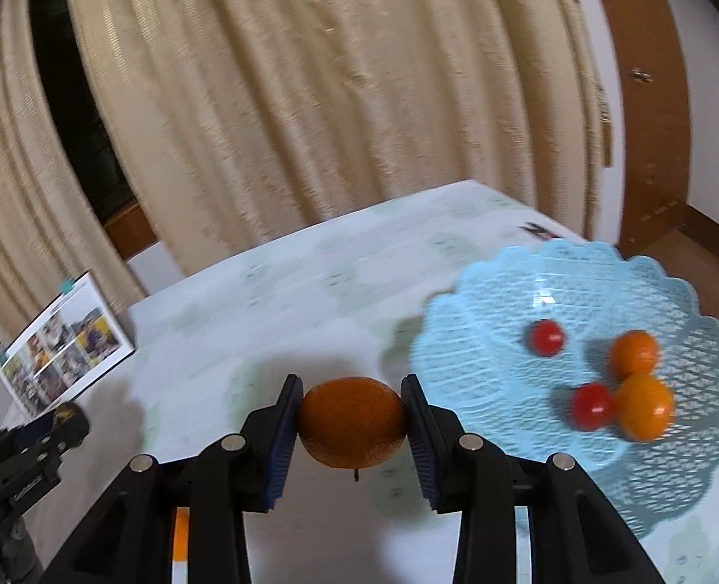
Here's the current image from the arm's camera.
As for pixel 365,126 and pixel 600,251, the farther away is pixel 365,126.
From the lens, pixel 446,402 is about 15.8 cm away.
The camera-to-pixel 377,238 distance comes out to 40.9 cm.
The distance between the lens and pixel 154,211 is 53.5 cm.
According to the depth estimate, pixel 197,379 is 28.6 cm from the camera.
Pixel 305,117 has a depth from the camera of 60.7 cm.
